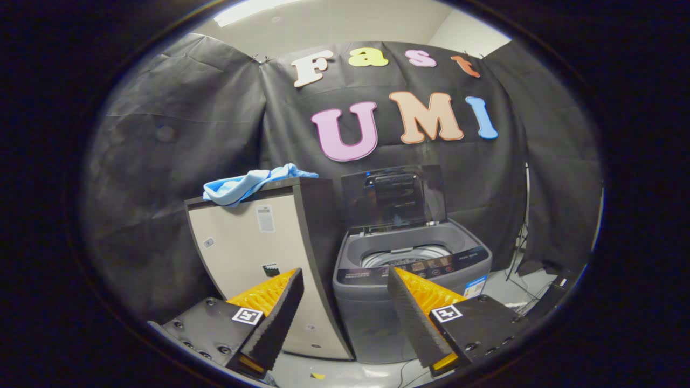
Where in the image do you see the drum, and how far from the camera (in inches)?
[404, 256], 20.8 inches

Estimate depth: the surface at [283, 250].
11.8 inches.

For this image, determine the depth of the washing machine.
12.0 inches.

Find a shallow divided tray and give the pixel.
I can't find the shallow divided tray in this picture.

